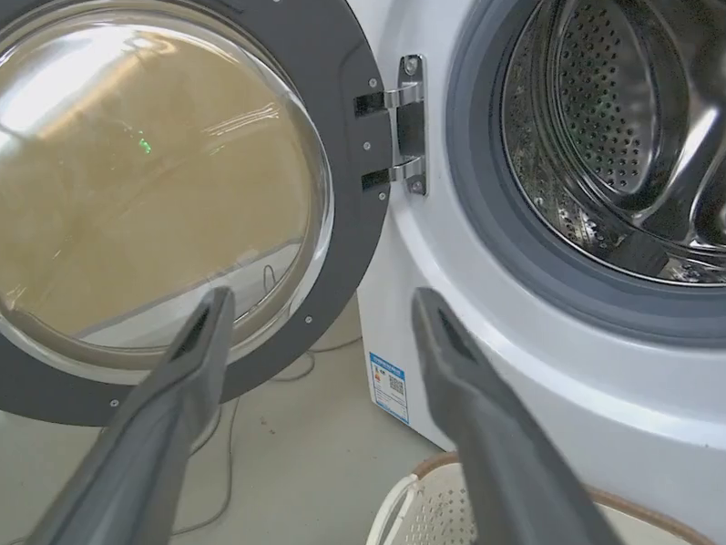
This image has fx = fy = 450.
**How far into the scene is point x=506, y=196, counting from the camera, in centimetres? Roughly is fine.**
48 cm

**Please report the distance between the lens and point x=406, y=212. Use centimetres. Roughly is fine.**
52 cm

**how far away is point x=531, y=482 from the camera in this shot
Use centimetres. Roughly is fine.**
7 cm

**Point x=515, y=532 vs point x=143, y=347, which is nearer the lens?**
point x=515, y=532

